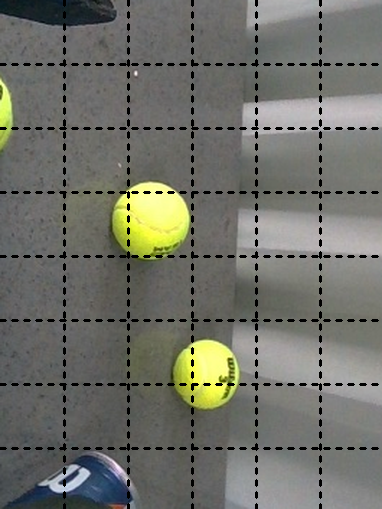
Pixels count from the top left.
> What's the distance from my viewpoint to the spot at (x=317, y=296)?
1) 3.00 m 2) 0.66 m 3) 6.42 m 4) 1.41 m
2)
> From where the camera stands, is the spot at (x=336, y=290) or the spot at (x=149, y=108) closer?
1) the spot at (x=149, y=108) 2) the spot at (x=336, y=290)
1)
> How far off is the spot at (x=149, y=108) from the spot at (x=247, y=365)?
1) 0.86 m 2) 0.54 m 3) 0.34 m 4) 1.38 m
3)
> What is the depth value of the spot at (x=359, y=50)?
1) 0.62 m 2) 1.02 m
1)
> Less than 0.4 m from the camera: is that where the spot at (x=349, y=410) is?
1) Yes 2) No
2)
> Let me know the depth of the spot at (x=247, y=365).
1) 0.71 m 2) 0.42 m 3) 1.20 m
1)
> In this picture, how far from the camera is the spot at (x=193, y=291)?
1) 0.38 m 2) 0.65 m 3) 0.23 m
2)
